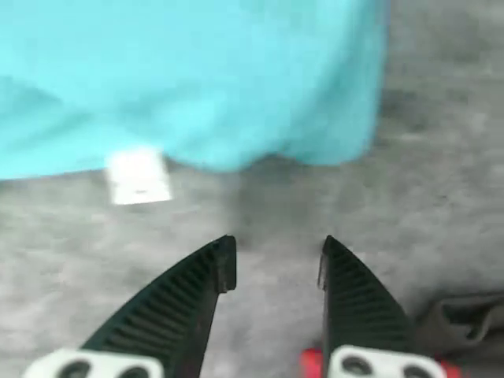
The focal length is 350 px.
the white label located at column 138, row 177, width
I'd put it at 2.1 centimeters.
